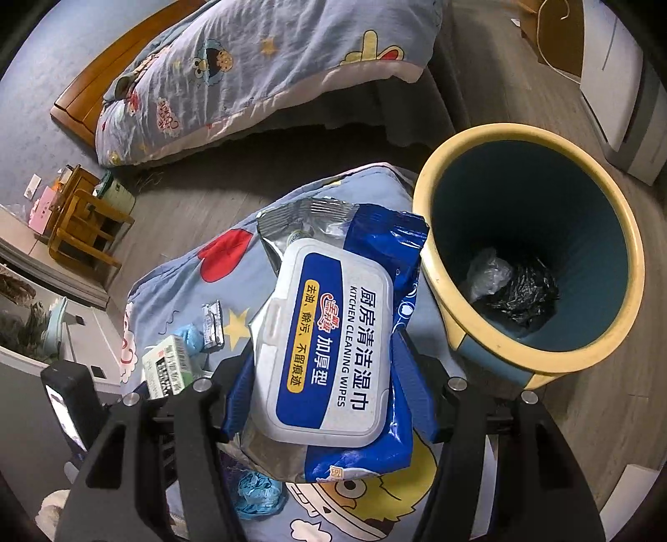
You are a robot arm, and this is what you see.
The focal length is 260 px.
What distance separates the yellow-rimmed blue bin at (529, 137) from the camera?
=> 19.3 centimetres.
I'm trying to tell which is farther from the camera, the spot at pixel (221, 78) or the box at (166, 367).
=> The spot at pixel (221, 78) sits farther back.
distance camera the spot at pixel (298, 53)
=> About 27.5 centimetres.
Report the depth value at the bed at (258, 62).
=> 33.7 centimetres from the camera.
